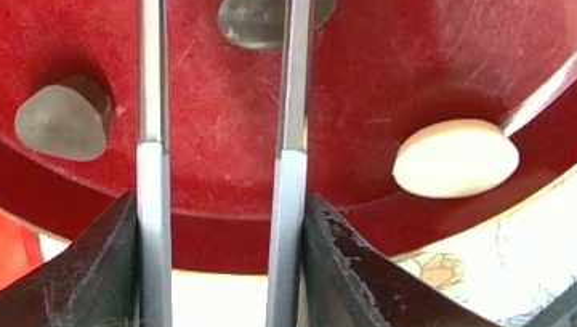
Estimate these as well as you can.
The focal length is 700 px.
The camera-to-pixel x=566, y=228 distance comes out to 27 cm.
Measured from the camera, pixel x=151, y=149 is 12 cm away.
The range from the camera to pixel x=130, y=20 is 23 cm.
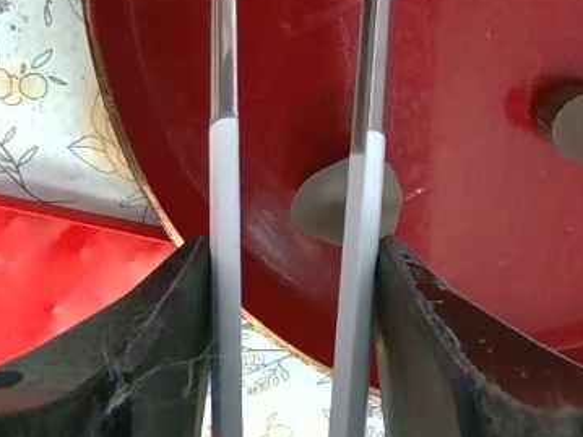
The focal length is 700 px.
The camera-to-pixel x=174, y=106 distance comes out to 21 cm.
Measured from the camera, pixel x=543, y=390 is 7 cm away.
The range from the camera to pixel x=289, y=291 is 24 cm.
